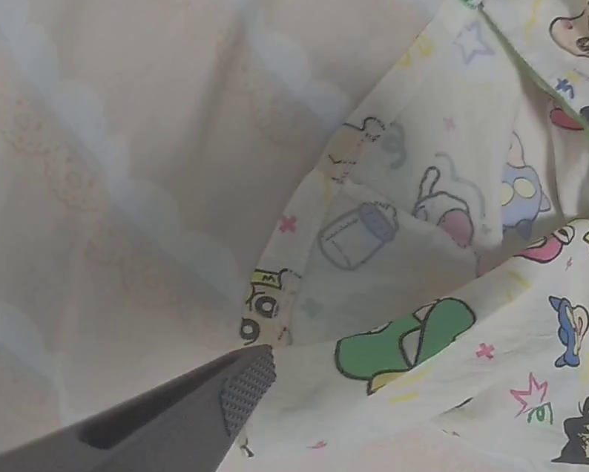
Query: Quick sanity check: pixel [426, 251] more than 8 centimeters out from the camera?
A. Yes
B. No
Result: A
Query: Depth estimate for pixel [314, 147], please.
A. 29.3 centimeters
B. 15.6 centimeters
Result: B
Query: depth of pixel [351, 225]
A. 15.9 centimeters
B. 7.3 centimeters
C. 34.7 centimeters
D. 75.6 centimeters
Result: A
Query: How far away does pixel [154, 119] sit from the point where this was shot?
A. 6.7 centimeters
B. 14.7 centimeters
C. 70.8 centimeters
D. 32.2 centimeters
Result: B
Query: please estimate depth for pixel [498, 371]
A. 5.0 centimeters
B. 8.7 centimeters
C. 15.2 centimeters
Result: C
